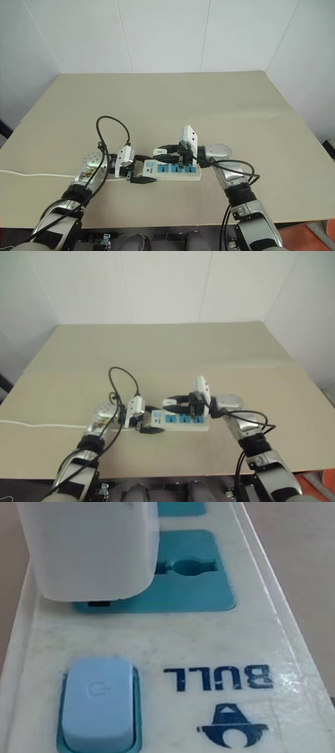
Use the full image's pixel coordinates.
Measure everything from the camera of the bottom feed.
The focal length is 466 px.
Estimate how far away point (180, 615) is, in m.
0.09
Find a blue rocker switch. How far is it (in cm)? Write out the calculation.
Pixel: (99, 706)
Edge pixels: (61, 706), (134, 706)
Apparent size = 134 - 61 = 73 px
Physical size ≈ 1.1 cm
Distance = focal length × physical size / apparent size = 466 × 1.1 / 73 = 7.0 cm
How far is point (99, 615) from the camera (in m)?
0.09
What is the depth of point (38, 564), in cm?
8.8
